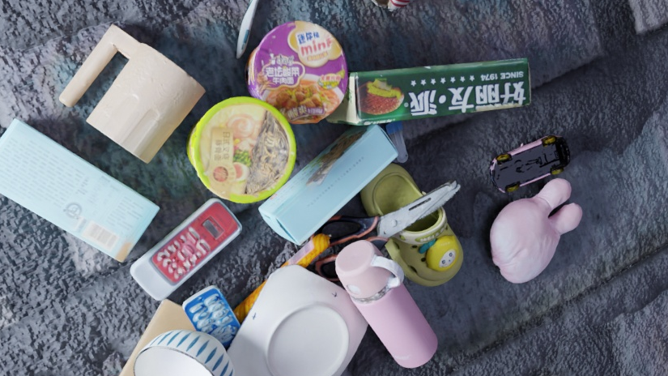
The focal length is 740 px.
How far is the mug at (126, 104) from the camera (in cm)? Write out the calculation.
Endpoints: (84, 60), (177, 127)
True span ~ 12.5 cm
Span in pixels = sqrt((177 - 84)**2 + (127 - 60)**2) = 115 px
Depth = focal length * true span / span in pixels = 740 * 12.5 / 115 = 80.4 cm
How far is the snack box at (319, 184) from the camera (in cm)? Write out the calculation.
Endpoints: (274, 231), (384, 131)
True span ~ 18.3 cm
Span in pixels = sqrt((384 - 274)**2 + (231 - 131)**2) = 149 px
Depth = focal length * true span / span in pixels = 740 * 18.3 / 149 = 90.9 cm
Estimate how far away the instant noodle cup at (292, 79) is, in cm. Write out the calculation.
Endpoints: (298, 20), (298, 124)
True span ~ 12.0 cm
Span in pixels = 124 - 20 = 104 px
Depth = focal length * true span / span in pixels = 740 * 12.0 / 104 = 85.4 cm
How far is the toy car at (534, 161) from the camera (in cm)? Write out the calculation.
Endpoints: (491, 178), (568, 148)
True span ~ 11.8 cm
Span in pixels = sqrt((568 - 491)**2 + (178 - 148)**2) = 83 px
Depth = focal length * true span / span in pixels = 740 * 11.8 / 83 = 105.2 cm
